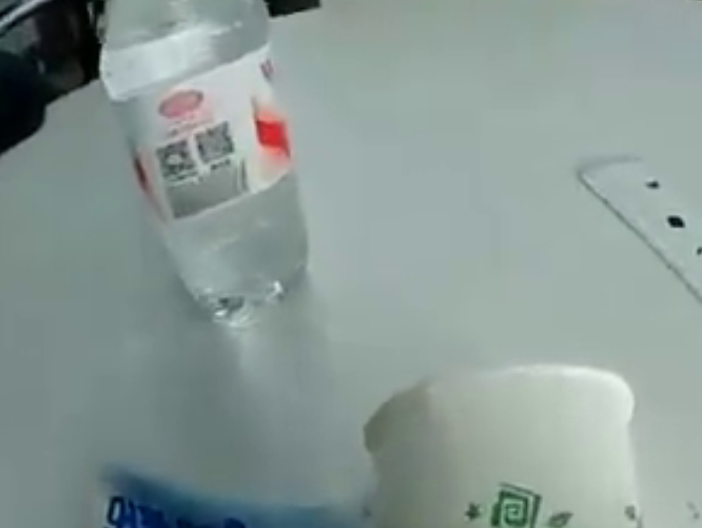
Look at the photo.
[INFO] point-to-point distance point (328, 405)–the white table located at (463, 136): 8.7in.
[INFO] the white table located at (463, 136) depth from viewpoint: 13.7in.
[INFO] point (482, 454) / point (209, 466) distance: 5.2in.
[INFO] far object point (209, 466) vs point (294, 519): Point (209, 466).
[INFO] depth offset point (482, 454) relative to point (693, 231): -5.9in.
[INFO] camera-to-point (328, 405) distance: 8.1in.
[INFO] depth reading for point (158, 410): 8.6in.
